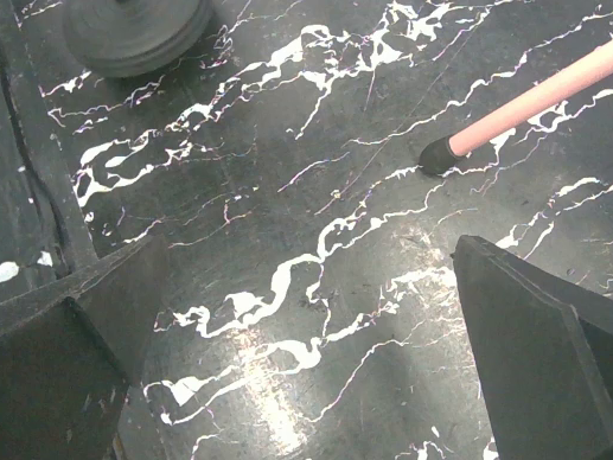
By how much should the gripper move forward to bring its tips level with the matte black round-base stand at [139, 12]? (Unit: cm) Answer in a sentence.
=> The gripper's remaining advance to be level with the matte black round-base stand at [139, 12] is 23.6 cm.
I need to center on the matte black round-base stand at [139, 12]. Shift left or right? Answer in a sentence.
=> To grasp the matte black round-base stand at [139, 12], the jaws have to slide left.
